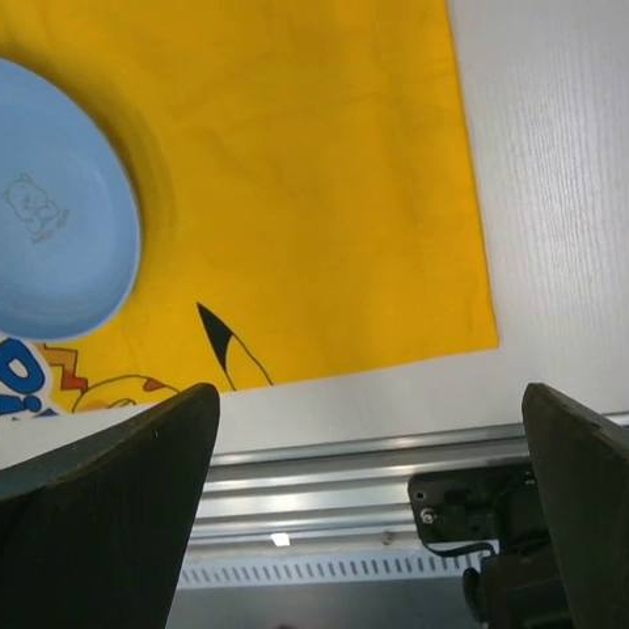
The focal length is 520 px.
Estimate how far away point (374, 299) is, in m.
0.375
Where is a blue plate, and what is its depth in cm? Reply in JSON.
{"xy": [50, 216], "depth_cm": 37.4}
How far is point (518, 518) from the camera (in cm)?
37.2
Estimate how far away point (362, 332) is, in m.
0.386
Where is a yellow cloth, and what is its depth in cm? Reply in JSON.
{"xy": [286, 134], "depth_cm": 33.5}
